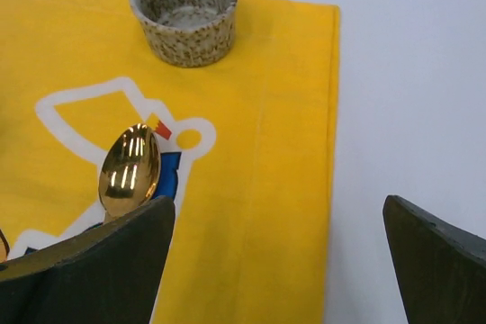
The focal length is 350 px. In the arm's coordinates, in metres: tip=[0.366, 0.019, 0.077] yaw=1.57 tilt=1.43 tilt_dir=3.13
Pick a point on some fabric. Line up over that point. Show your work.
Fabric: at (245, 123)
Spot straight below the gripper: (272, 249)
Error right in the picture ~ -0.021 m
Error up in the picture ~ 0.084 m
Picture right, in the arm's axes = (cos(yaw), sin(yaw)) = (cos(1.57), sin(1.57)) = (0.001, 1.000)
Picture up, in the arm's axes = (-sin(yaw), cos(yaw)) = (-1.000, 0.001)
Move = error right * picture right + error up * picture up = -0.021 * (0.001, 1.000) + 0.084 * (-1.000, 0.001) = (-0.084, -0.021) m
Target = tip + move = (0.366, 0.019) + (-0.084, -0.021) = (0.282, -0.002) m
Length of the move = sqrt((-0.084)**2 + (-0.021)**2) = 0.087 m
Lined up before the move (within 0.02 m)? 0.087 >= 0.02, so no
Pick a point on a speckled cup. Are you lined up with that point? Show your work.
Speckled cup: at (183, 2)
Spot straight below the gripper: (272, 249)
Error right in the picture ~ -0.074 m
Error up in the picture ~ 0.185 m
Picture right, in the arm's axes = (cos(yaw), sin(yaw)) = (cos(1.57), sin(1.57)) = (0.001, 1.000)
Picture up, in the arm's axes = (-sin(yaw), cos(yaw)) = (-1.000, 0.001)
Move = error right * picture right + error up * picture up = -0.074 * (0.001, 1.000) + 0.185 * (-1.000, 0.001) = (-0.185, -0.074) m
Target = tip + move = (0.366, 0.019) + (-0.185, -0.074) = (0.181, -0.055) m
Length of the move = sqrt((-0.185)**2 + (-0.074)**2) = 0.199 m
Lined up (within 0.02 m)? 0.199 >= 0.02, so no
